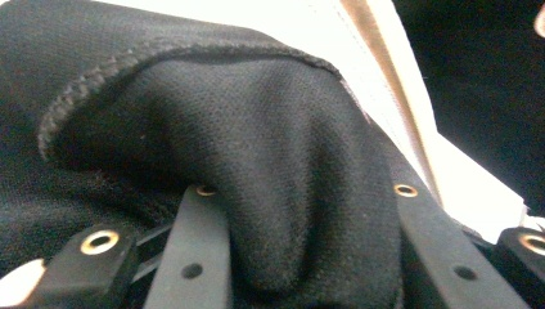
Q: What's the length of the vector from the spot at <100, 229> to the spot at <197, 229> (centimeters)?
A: 2.3 cm
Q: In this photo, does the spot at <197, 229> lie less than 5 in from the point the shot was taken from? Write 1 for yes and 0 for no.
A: 1
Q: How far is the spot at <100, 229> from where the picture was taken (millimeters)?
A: 66 mm
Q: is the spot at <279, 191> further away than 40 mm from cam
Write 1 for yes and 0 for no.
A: 1
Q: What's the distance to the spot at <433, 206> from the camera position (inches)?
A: 2.8 in
